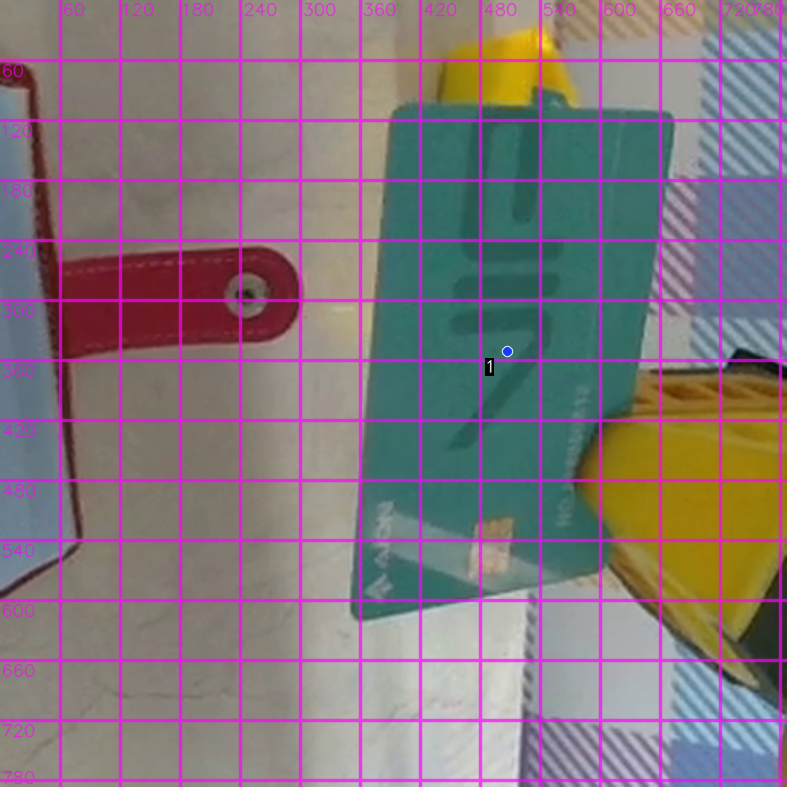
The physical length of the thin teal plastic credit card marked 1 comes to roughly 0.085 metres.
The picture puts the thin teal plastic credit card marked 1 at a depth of 0.173 metres.
